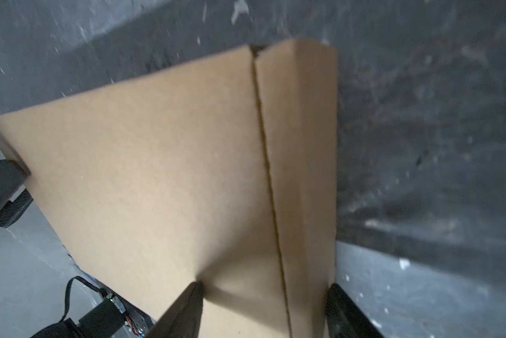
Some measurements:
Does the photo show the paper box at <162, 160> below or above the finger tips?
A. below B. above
B.

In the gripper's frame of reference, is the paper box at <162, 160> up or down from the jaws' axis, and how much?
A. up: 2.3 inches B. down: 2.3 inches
A.

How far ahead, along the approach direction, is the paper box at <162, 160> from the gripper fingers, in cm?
1.0 centimetres.

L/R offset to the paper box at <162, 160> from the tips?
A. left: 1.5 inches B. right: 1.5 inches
A.

